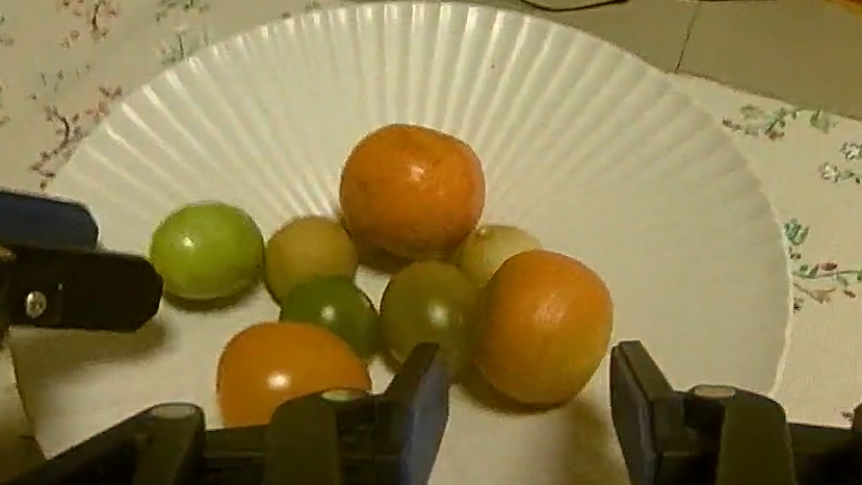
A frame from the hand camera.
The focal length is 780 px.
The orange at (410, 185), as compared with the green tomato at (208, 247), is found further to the right in the image.
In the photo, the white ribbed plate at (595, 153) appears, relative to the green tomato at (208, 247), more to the right.
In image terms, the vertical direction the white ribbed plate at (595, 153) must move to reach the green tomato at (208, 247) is down.
